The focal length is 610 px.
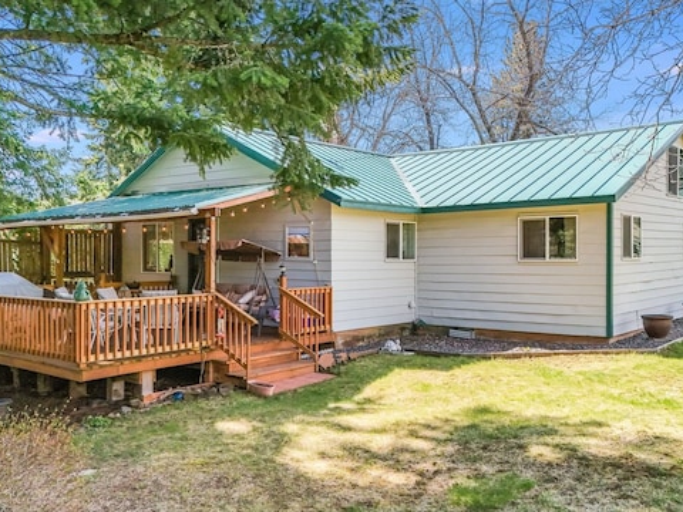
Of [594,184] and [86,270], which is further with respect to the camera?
[86,270]

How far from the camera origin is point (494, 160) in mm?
14639

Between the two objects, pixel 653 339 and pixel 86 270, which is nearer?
pixel 653 339

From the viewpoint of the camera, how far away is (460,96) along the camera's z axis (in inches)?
973

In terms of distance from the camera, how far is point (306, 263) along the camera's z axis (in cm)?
1174

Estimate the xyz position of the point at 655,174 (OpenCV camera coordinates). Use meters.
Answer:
(6.64, -1.73, 13.20)

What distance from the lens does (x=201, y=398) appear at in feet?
27.6

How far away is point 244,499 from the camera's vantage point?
488 centimetres

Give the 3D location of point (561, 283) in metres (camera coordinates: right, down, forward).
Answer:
(4.16, 0.53, 11.74)

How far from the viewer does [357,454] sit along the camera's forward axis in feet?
19.8

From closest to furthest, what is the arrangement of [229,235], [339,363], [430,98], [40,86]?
1. [40,86]
2. [339,363]
3. [229,235]
4. [430,98]

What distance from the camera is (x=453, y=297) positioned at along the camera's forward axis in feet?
42.9

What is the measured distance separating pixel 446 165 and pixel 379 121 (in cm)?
1117

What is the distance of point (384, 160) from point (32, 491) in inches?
548

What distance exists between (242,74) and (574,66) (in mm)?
3246

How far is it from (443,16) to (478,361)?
14.4 metres

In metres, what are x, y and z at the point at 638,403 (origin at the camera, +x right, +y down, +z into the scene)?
(3.67, 1.82, 7.71)

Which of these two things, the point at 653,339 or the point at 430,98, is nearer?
the point at 653,339

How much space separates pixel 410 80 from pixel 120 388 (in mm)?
19234

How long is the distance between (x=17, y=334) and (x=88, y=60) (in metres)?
4.06

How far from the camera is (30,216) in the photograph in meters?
11.7

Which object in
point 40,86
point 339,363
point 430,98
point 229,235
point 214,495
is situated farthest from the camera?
point 430,98

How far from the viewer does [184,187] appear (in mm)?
13967
